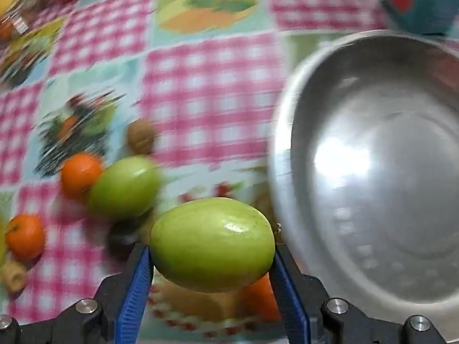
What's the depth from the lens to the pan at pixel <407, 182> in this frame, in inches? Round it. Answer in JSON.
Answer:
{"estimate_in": 7}
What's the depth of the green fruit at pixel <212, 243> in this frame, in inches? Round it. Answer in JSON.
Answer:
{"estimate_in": 4}
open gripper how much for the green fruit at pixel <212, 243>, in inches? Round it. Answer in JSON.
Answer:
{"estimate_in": 2}
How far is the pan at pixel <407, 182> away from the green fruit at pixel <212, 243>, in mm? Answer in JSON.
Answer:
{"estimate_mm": 159}
